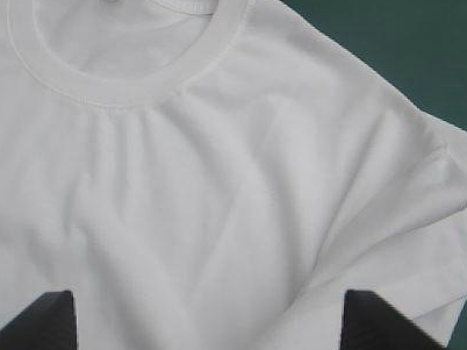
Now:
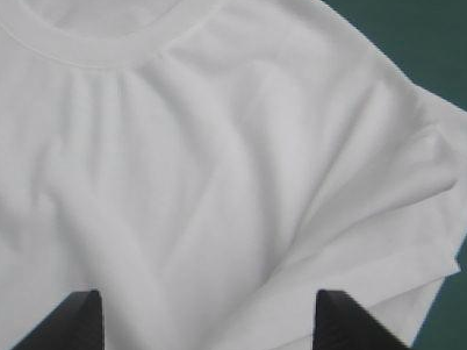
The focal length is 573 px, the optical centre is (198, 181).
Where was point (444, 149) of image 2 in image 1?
[454, 171]
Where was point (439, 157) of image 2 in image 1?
[450, 179]
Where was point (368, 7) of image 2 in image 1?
[374, 41]
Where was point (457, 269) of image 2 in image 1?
out of view
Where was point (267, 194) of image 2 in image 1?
[288, 221]
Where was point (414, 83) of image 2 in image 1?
[421, 110]
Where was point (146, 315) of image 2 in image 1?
[177, 342]
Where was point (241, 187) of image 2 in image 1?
[262, 215]
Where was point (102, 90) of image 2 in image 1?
[126, 128]
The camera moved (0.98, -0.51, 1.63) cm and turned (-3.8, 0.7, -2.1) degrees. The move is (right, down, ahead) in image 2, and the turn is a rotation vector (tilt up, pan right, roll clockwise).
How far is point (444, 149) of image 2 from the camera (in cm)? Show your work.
In image 1: (454, 171)
Lens distortion: small
Without the rotation = (454, 171) rotated by (3.8, -0.7, 2.1) degrees = (447, 142)
Disparity in y = 142 - 149 = -7 px, too small to triangulate
Estimated depth ~ 34.8 cm
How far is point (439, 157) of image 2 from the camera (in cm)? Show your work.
In image 1: (450, 179)
Lens distortion: small
Without the rotation = (450, 179) rotated by (3.8, -0.7, 2.1) degrees = (443, 150)
Disparity in y = 150 - 157 = -7 px, too small to triangulate
Estimated depth ~ 34.7 cm
